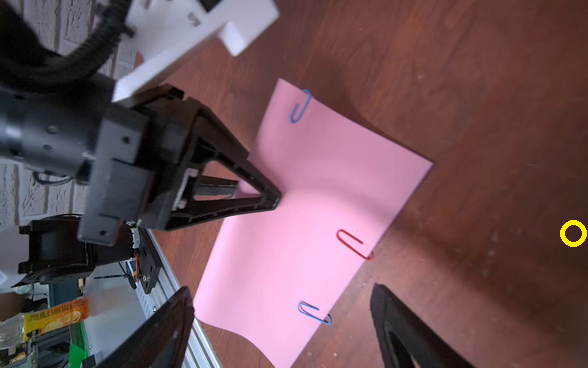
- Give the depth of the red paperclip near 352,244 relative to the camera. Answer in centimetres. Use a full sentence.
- As far as I can tell, the red paperclip near 352,244 is 15.0 centimetres from the camera.
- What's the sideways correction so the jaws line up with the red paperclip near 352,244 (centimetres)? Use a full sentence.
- To line the gripper up with the red paperclip near 352,244, it needs to move 4.9 centimetres to the right.
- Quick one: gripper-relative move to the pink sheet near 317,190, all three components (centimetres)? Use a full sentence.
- The fingertips will meet the pink sheet near 317,190 after a gripper-frame move of 2.6 centimetres to the right, 0.8 centimetres up and 8.1 centimetres forward.
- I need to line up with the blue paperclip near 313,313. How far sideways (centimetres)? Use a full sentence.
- To be in line with the blue paperclip near 313,313, the fingertips should slide 2.3 centimetres to the right.
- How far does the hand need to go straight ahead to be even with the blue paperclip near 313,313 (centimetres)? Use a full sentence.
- Only counting the approach direction, the blue paperclip near 313,313 is forward of the fingertip plane by 4.3 centimetres.
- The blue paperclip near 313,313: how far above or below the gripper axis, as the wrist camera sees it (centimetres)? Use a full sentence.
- Relative to where the jaws point in the wrist view, the blue paperclip near 313,313 is 7.7 centimetres down.
